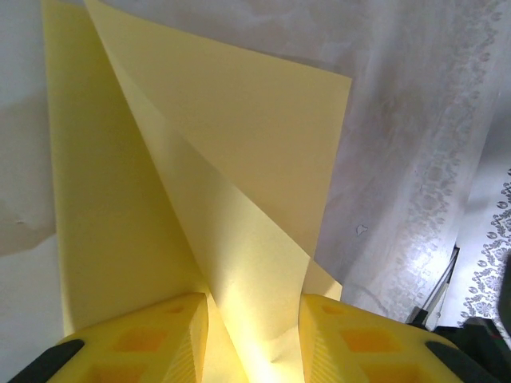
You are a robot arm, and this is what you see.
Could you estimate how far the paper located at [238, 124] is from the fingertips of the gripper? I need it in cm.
5.4 cm.
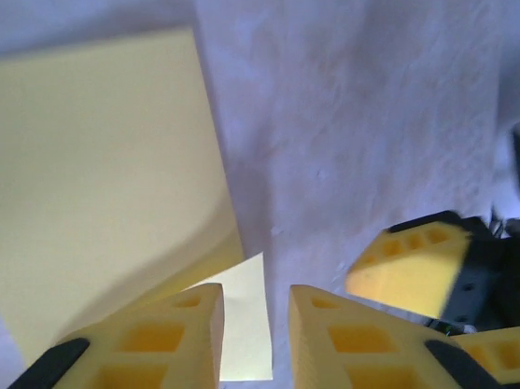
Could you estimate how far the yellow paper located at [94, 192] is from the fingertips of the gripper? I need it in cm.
7.4 cm.
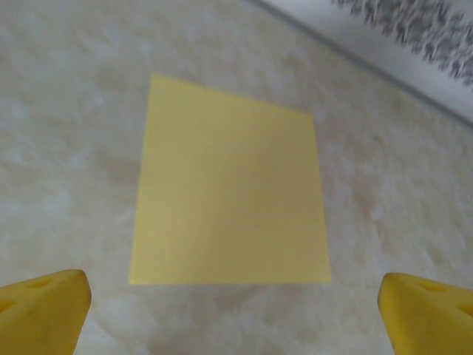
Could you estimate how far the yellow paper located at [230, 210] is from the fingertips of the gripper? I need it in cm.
18.2 cm.
